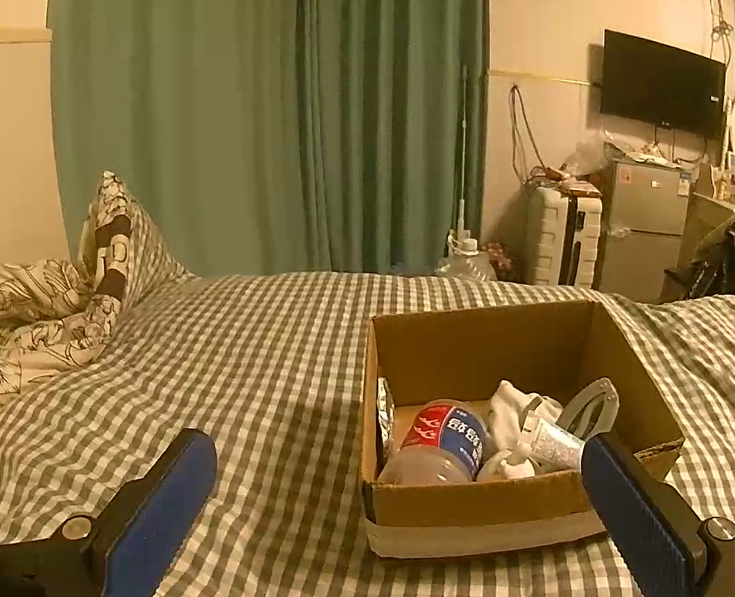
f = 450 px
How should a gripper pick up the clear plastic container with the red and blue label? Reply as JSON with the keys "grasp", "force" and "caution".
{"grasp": "close the jaws around its rounded sides from above", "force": "gentle, so the thin plastic is not crushed", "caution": "avoid catching the box walls or the items beside it"}

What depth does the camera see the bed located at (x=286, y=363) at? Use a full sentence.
In camera coordinates, the bed located at (x=286, y=363) has a depth of 513 millimetres.

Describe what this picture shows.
An open cardboard box holding a clear container with a red and blue label and some white items sits on a checkered bed cover between two blue gripper jaws, with green curtains, a white suitcase, a small fridge and a wall-mounted television behind.

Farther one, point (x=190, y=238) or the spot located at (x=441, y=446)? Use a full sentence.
As for point (x=190, y=238) and the spot located at (x=441, y=446), the farther away is point (x=190, y=238).

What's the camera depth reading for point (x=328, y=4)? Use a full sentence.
Point (x=328, y=4) lies at roughly 1931 millimetres from the camera.

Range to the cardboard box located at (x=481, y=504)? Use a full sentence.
The cardboard box located at (x=481, y=504) appears at a camera distance of 241 millimetres.

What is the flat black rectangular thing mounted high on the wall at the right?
A television

